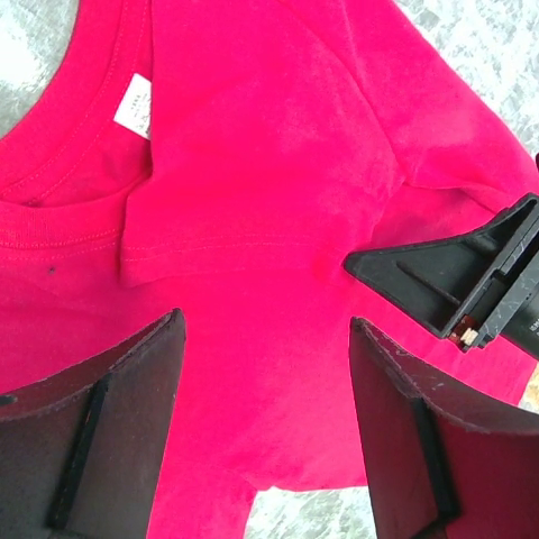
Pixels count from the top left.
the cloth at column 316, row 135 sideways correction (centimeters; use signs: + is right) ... +2.4
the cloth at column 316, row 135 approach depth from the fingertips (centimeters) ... 16.0
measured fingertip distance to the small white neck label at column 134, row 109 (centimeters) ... 13.1
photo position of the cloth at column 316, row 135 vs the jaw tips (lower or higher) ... higher
